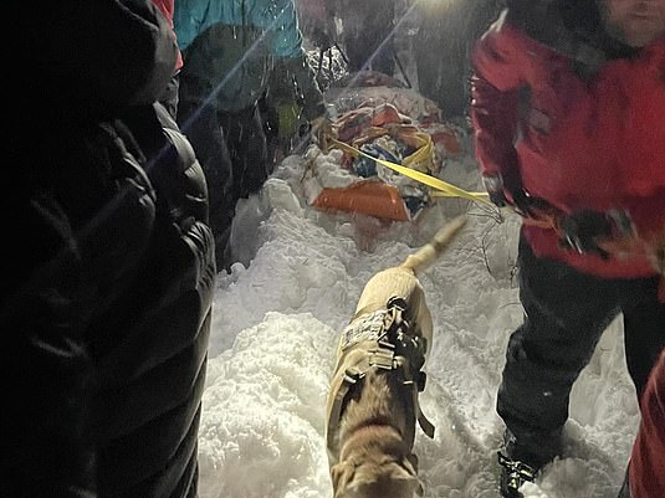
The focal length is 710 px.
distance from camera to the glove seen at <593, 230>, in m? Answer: 1.715 meters
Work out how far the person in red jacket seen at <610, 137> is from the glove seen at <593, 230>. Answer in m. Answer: 0.245 meters
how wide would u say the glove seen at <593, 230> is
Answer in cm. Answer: 11.9 centimeters
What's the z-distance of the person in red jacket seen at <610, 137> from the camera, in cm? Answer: 161.5 centimeters
